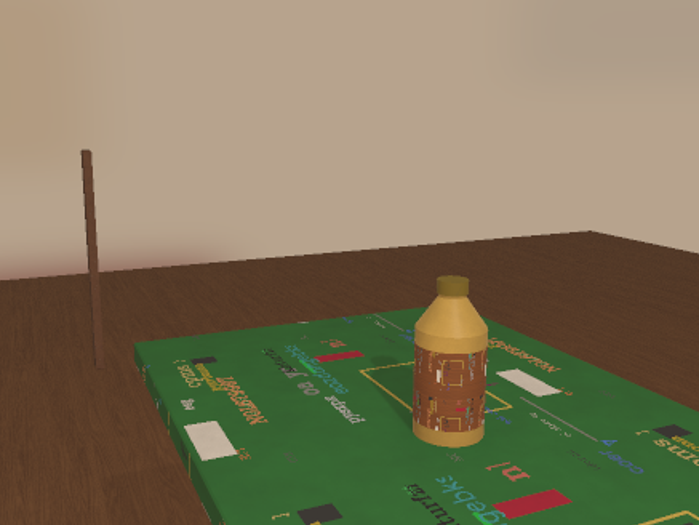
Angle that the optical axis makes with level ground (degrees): 12°
